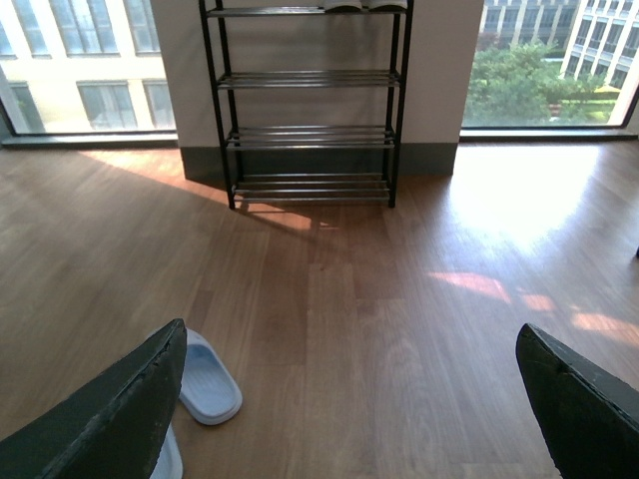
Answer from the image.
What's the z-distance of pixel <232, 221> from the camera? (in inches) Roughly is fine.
46 in from the camera.
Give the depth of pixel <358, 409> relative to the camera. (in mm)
About 642 mm from the camera.
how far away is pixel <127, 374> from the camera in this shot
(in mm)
The camera is 75 mm from pixel <127, 374>.
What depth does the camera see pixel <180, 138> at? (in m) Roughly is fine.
The camera is 1.34 m from pixel <180, 138>.
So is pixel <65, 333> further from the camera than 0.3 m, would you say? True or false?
True.
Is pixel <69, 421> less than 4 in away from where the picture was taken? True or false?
True.
